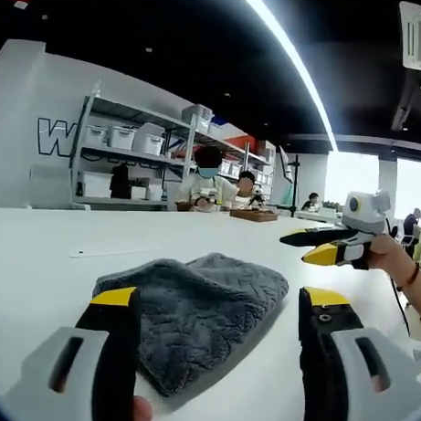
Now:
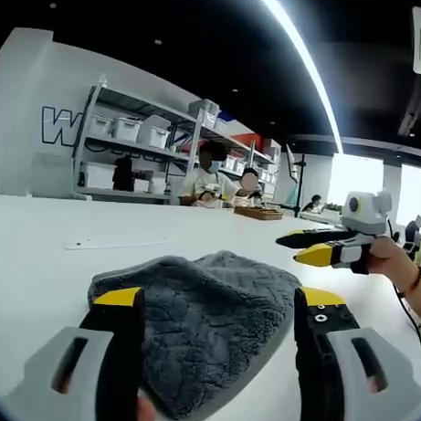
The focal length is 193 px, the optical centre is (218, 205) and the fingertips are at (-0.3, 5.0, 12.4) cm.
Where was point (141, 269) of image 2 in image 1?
[137, 271]
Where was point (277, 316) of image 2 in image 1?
[257, 309]
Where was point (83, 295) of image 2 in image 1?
[87, 296]
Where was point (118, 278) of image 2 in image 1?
[117, 280]
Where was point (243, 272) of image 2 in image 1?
[229, 271]
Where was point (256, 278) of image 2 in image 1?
[240, 276]
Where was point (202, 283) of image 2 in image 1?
[191, 281]
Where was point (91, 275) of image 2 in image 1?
[95, 278]
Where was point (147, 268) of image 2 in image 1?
[143, 270]
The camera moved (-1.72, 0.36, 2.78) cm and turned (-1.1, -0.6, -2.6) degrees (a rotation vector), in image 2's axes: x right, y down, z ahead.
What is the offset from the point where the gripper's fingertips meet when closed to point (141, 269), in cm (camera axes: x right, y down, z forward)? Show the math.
Match in image 1: (137, 271)
Lens distortion: too large to triangulate
Estimated depth ≈ 18.4 cm
Right of the camera ≈ -8.1 cm
Down from the camera ≈ 6.8 cm
From the fingertips = (right, down, depth) − fingertips = (-8.1, 6.8, 18.4) − (-0.3, 5.0, 12.4) = (-7.8, 1.8, 6.0) cm
Would closing now pinch that exact spot? no
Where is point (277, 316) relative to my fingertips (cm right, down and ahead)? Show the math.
Match in image 1: (257, 309)
Lens distortion: too large to triangulate
Estimated depth ≈ 15.8 cm
Right of the camera ≈ 5.7 cm
Down from the camera ≈ 10.7 cm
From the fingertips = (right, down, depth) − fingertips = (5.7, 10.7, 15.8) − (-0.3, 5.0, 12.4) = (6.0, 5.7, 3.4) cm
Would closing now pinch that exact spot? no
